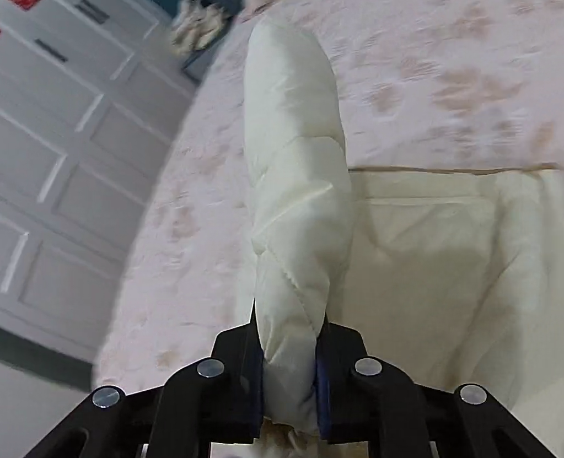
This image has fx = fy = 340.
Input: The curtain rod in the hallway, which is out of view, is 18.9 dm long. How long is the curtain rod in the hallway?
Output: 18.9 dm
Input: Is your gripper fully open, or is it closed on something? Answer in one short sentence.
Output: It is closed on a fold of pale fabric.
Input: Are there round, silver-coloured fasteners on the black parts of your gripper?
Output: Yes, there are.
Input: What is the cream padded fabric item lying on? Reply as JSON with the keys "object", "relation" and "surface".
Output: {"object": "cream padded fabric item", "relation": "on", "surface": "floral-patterned cloth"}
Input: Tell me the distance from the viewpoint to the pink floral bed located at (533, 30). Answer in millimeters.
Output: 324 millimeters
